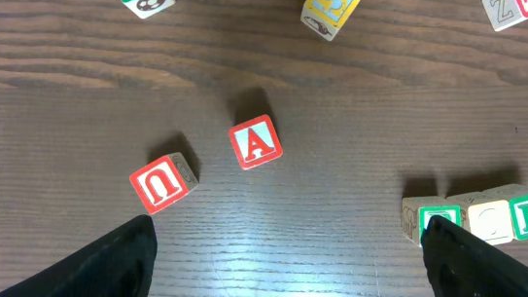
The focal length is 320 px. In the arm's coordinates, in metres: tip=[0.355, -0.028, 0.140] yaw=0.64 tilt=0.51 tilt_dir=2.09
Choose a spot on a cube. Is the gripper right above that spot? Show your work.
Cube: at (257, 141)
Spot straight below the gripper: (273, 176)
Offset right in the image ≈ -0.012 m
Offset up in the image ≈ 0.027 m
Image right, in the arm's axes = (cos(yaw), sin(yaw)) = (cos(0.64), sin(0.64)) = (0.802, 0.597)
Image up, in the arm's axes = (-sin(yaw), cos(yaw)) = (-0.597, 0.802)
Move = offset right * image right + offset up * image up = -0.012 * (0.802, 0.597) + 0.027 * (-0.597, 0.802) = (-0.026, 0.014) m
Goal = tip + move = (0.355, -0.028) + (-0.026, 0.014) = (0.329, -0.014) m
Distance to move = sqrt((-0.026)^2 + 0.014^2) = 0.030 m
Lined up (within 0.02 m)? 0.030 >= 0.02, so no
